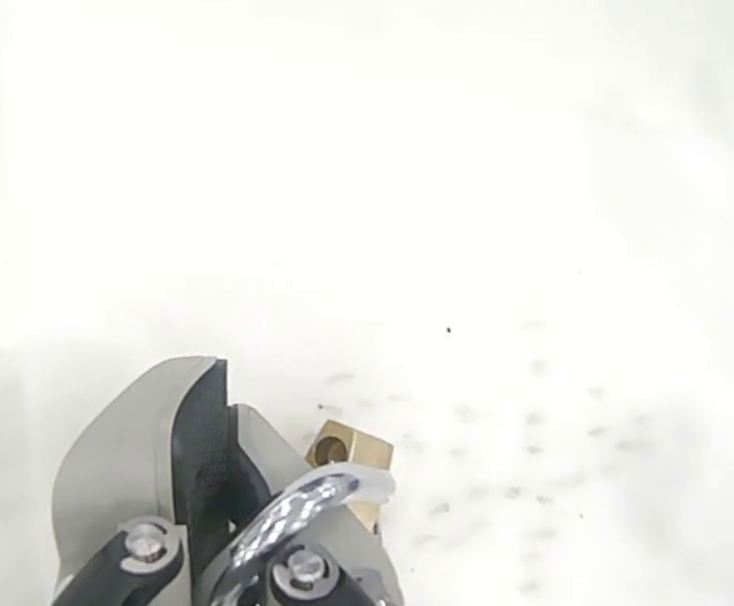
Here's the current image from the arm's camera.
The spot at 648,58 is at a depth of 25.3 cm.
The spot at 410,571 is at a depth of 17.5 cm.
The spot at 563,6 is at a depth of 23.0 cm.
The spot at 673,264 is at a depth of 25.3 cm.
